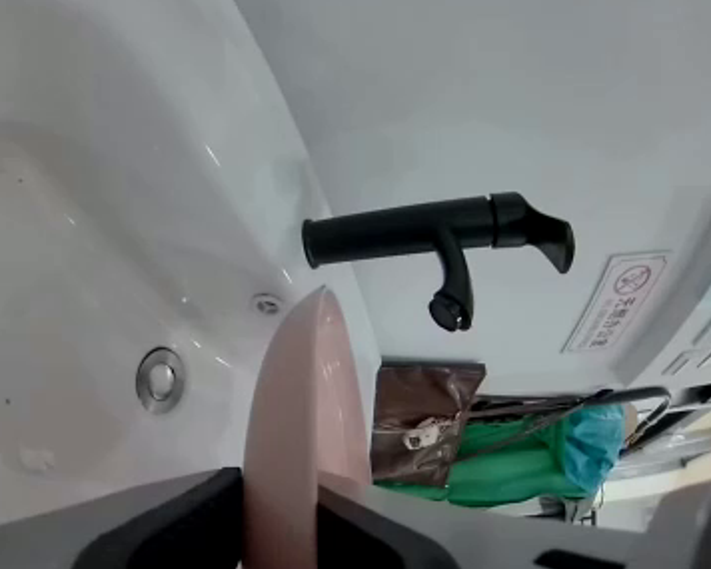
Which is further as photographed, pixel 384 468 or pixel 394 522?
pixel 384 468

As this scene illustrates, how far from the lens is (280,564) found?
68 mm

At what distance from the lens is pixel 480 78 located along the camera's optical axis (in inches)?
9.96

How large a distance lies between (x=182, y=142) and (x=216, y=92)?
0.142 feet

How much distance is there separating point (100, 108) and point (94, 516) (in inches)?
7.23

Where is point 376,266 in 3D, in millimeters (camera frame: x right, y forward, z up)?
(29, 426, 24)

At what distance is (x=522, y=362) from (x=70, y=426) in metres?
0.704

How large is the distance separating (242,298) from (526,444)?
817 millimetres

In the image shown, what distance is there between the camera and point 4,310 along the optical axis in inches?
3.70

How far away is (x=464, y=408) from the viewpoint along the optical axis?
24.57 inches

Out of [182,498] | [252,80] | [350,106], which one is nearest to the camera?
[182,498]

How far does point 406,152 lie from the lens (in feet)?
1.012

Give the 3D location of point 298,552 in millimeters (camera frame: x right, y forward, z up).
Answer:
(-11, 69, -79)

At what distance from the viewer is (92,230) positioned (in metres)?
0.159

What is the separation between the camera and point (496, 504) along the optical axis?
72.3cm

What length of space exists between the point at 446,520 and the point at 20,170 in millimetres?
261

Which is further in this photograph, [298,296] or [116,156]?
[298,296]

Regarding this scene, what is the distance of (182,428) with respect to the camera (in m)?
0.234

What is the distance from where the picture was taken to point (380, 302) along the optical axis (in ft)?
1.586

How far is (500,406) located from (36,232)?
0.823m

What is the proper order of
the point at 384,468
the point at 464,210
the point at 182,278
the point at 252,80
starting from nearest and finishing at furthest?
the point at 252,80, the point at 182,278, the point at 464,210, the point at 384,468

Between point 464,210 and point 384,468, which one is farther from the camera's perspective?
point 384,468

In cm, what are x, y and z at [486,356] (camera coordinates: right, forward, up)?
(25.6, 58.6, -13.1)
